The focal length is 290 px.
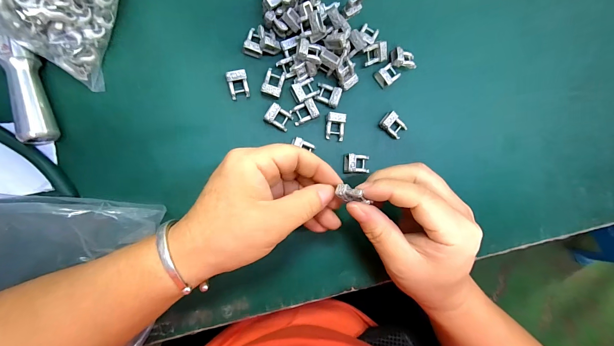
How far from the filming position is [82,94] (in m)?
0.231

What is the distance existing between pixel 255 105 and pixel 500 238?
10.65 inches

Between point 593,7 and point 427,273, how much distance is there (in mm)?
369

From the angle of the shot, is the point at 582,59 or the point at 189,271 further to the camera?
the point at 582,59

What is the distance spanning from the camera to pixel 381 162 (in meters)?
0.268

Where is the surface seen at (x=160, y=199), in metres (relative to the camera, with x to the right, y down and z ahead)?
(-0.116, 0.021, 0.230)

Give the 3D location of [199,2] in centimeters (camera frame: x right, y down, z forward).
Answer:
(-9.1, -14.3, 24.5)

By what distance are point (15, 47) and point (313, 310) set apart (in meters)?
0.347

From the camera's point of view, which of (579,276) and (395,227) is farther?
(579,276)

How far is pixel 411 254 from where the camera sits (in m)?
0.197

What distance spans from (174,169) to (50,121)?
0.308 feet

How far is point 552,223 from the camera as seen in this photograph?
0.962 ft

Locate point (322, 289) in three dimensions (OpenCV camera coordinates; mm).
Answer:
(14, 103, 257)

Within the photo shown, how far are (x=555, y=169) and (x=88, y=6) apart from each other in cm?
43.6

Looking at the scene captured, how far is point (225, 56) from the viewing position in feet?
0.817

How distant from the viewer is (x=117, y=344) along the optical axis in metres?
0.191

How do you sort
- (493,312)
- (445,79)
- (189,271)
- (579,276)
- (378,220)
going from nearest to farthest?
(189,271)
(378,220)
(493,312)
(445,79)
(579,276)

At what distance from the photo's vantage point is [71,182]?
22.8 centimetres

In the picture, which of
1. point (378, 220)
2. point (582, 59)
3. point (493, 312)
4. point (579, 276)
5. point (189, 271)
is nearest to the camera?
point (189, 271)

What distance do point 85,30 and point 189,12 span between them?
77 mm

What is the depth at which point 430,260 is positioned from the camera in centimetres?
19.2

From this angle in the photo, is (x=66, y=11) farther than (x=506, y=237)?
No

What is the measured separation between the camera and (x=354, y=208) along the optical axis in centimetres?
19.8
